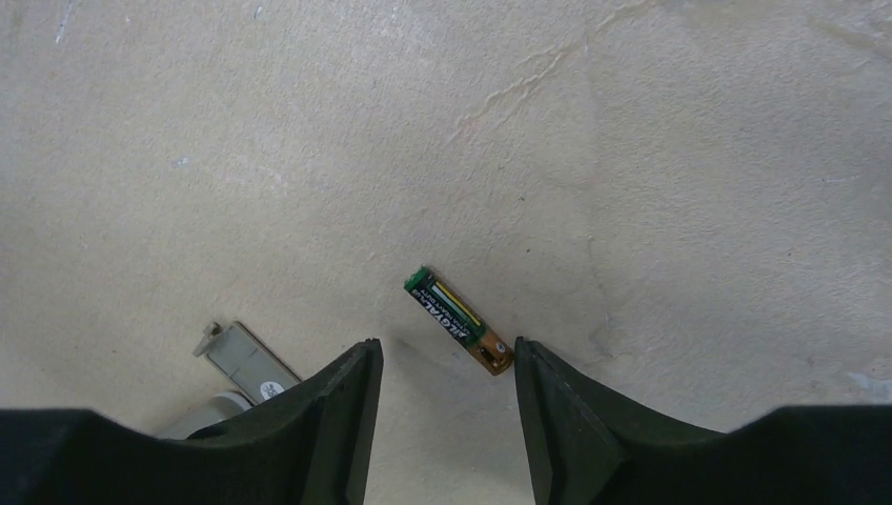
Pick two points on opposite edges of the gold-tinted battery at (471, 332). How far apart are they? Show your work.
Real size ~ 4.5 cm
Edge pixels: (413, 273), (507, 368)
Apparent size = sqrt((507 - 413)**2 + (368 - 273)**2) = 134 px
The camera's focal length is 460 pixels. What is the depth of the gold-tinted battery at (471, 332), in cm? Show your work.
Depth = focal length * real size / apparent size = 460 * 4.5 / 134 = 15.4 cm
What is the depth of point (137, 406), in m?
0.202
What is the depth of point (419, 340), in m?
0.161
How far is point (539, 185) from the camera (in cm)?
13.6
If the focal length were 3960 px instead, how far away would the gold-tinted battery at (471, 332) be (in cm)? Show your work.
Depth = focal length * real size / apparent size = 3960 * 4.5 / 134 = 133.0 cm
